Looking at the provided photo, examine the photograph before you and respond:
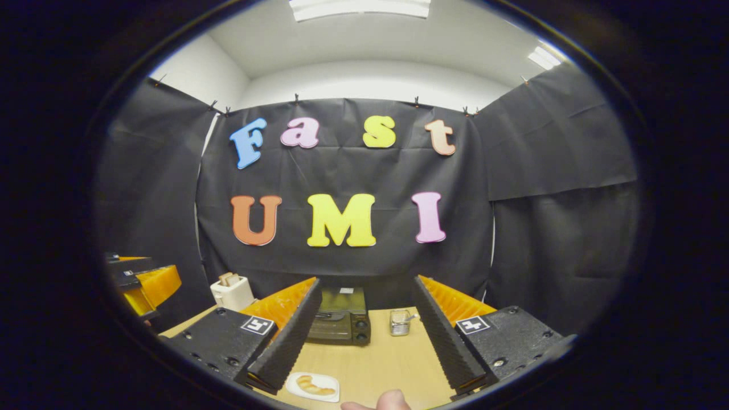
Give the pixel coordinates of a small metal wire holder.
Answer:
(400, 322)

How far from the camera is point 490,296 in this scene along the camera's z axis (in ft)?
2.585

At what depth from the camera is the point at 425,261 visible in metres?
0.898

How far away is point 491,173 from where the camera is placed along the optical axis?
924 mm

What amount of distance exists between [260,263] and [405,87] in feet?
5.639

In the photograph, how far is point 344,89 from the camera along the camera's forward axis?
3.553 feet

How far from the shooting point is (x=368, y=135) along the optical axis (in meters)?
1.014

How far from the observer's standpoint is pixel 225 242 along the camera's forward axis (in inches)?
30.26

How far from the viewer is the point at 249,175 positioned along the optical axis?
0.865m

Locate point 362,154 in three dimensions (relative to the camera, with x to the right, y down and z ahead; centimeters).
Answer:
(-1.5, -35.4, 99.3)

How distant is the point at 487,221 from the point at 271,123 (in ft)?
4.907

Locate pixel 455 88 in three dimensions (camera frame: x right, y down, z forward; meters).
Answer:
(0.827, -1.251, 1.141)

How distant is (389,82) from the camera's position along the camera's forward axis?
1.122m

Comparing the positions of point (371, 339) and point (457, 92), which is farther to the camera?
point (457, 92)

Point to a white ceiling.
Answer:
(364, 45)

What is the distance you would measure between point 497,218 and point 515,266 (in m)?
0.341

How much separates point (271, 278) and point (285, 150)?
0.825m

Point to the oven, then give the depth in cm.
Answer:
(340,323), 48.2 cm

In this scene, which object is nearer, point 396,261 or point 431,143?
point 396,261

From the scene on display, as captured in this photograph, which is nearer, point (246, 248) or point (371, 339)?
point (371, 339)
